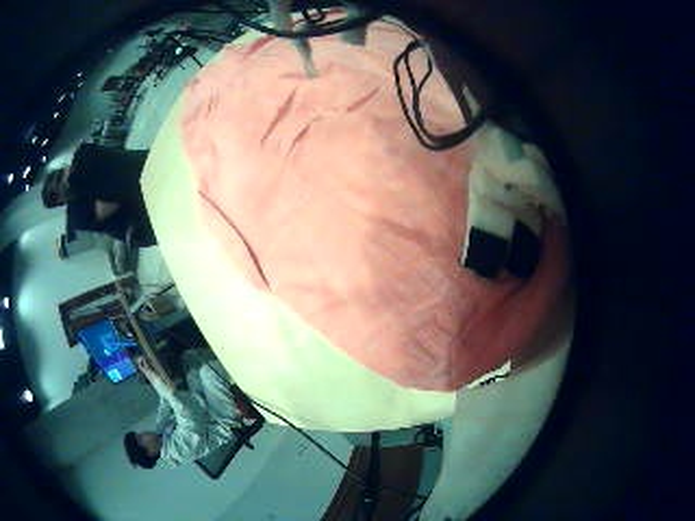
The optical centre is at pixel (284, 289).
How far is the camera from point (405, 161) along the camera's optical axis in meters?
0.08

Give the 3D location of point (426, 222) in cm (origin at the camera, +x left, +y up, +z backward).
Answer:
(-11.1, 5.2, -9.4)

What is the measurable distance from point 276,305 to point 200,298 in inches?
6.81

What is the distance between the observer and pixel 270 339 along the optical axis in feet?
0.75

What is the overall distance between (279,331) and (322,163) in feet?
0.64

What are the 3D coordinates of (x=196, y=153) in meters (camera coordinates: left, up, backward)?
(0.137, 0.213, -0.186)

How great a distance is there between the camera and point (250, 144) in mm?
140

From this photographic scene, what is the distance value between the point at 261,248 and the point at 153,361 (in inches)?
40.92

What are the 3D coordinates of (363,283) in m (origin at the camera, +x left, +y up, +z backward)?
(-0.074, 0.005, -0.140)

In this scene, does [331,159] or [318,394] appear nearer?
[331,159]

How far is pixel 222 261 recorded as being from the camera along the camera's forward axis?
22.5 cm

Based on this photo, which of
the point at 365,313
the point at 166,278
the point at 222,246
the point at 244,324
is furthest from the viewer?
the point at 166,278

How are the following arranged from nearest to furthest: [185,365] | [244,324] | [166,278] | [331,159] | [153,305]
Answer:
[331,159], [244,324], [185,365], [166,278], [153,305]

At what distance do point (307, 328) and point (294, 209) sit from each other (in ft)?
0.44

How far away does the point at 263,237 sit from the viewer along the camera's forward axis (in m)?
0.18

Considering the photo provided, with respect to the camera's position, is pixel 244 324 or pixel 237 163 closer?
pixel 237 163

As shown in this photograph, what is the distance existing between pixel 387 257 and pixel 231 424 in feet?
4.30

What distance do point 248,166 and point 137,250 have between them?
3.55m

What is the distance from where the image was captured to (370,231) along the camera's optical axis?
124mm

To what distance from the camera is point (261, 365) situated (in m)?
0.26

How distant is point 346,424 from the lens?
216mm

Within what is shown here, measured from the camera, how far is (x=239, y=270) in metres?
0.21

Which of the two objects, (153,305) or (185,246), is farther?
(153,305)
